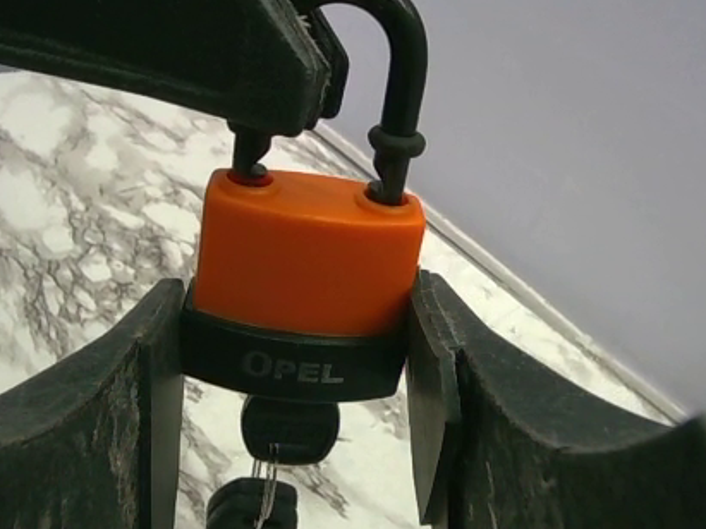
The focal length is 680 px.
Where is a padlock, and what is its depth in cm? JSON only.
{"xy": [298, 301], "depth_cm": 13.0}
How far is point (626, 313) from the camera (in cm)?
65.6
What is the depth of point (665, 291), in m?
0.626
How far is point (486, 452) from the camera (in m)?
0.073
